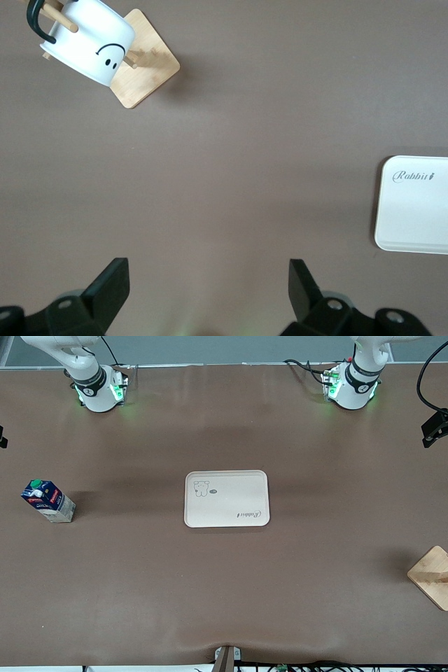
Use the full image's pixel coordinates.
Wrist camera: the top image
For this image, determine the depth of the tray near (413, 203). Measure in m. 0.606m
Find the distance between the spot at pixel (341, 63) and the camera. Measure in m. 0.582m
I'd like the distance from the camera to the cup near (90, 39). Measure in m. 0.334m
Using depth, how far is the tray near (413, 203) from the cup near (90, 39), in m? 0.693m
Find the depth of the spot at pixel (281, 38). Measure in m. 0.585m
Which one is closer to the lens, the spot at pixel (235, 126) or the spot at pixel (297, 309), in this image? the spot at pixel (297, 309)
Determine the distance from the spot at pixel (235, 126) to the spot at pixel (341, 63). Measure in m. 0.266m
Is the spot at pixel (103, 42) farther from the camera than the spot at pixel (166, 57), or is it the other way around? the spot at pixel (166, 57)
